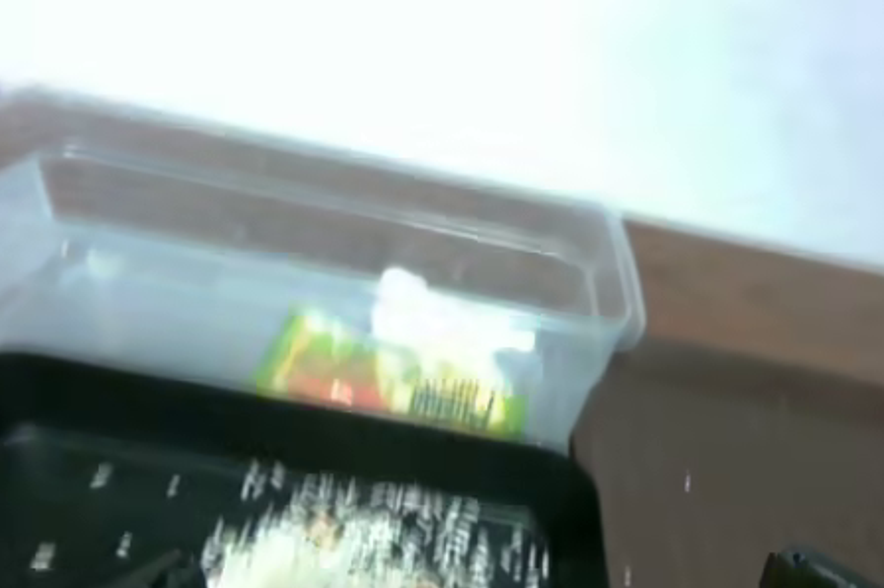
**right of the claw: the shallow black rectangular tray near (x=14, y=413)?**
no

**find the forward offset of the shallow black rectangular tray from the fingertips along the tool axis
Report lengths in inches. Digits only.**
6.6

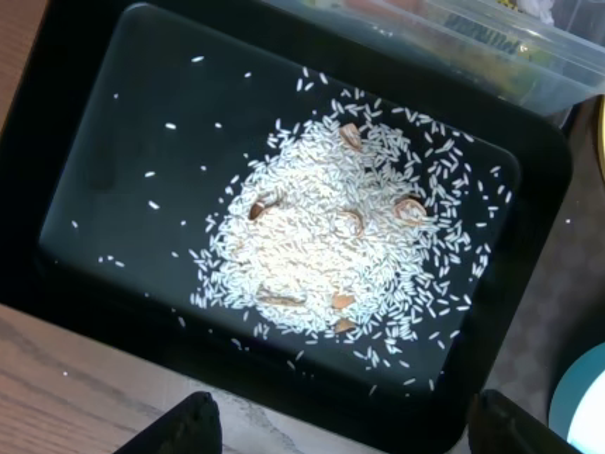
**right of the claw: the shallow black rectangular tray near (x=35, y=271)?**
no

**find the forward offset of the shallow black rectangular tray from the fingertips along the tool axis
Report lengths in inches. Digits only.**
6.3

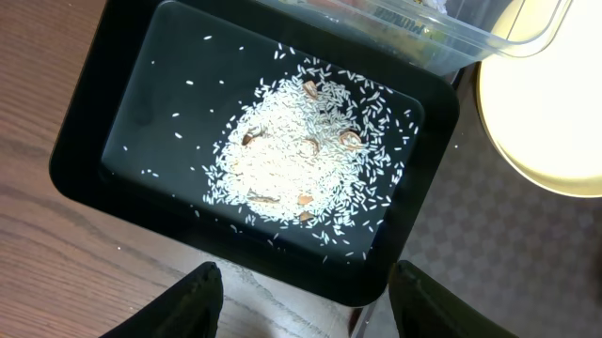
**right of the claw: the shallow black rectangular tray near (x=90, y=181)?**
no

**find the forward offset of the shallow black rectangular tray from the fingertips along the tool axis
Report lengths in inches. Digits only.**
6.0

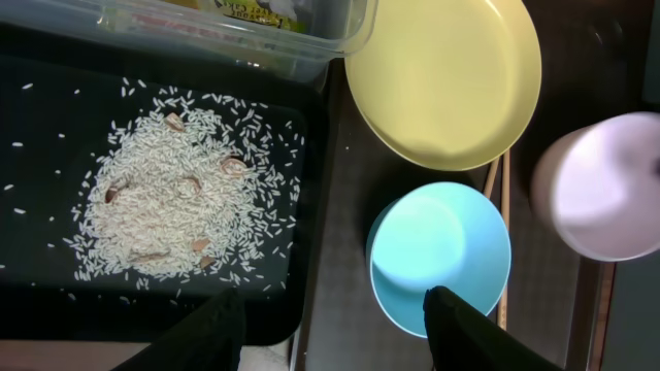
**right of the claw: the shallow black rectangular tray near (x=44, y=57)?**
no

**find the forward offset of the shallow black rectangular tray from the fingertips along the tool axis
Report lengths in inches. Digits only.**
6.7

